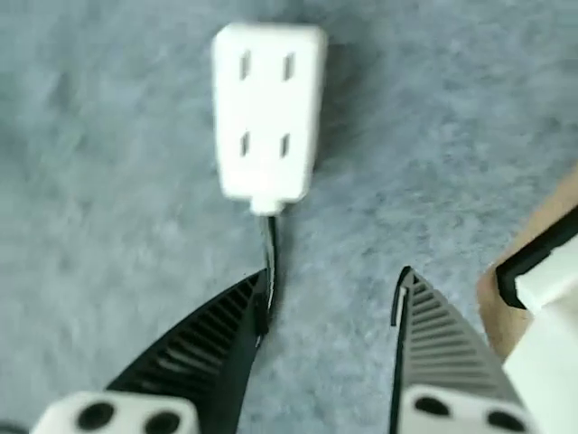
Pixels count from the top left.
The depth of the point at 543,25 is 11.7 centimetres.
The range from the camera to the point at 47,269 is 17.0 centimetres.
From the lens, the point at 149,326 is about 17.7 centimetres away.
